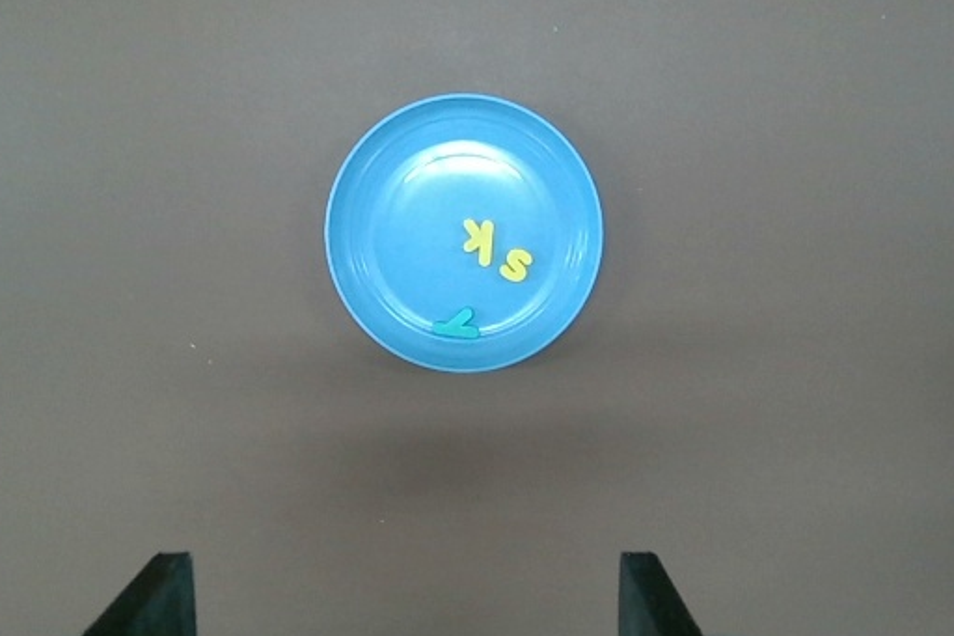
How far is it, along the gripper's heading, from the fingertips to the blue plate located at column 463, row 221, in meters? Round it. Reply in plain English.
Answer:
Approx. 0.37 m.
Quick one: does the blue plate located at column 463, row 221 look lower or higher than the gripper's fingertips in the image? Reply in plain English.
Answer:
The blue plate located at column 463, row 221 is higher in the image.
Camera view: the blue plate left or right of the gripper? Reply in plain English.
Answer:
Easy: right.
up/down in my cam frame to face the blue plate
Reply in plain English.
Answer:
Up, in the camera frame.
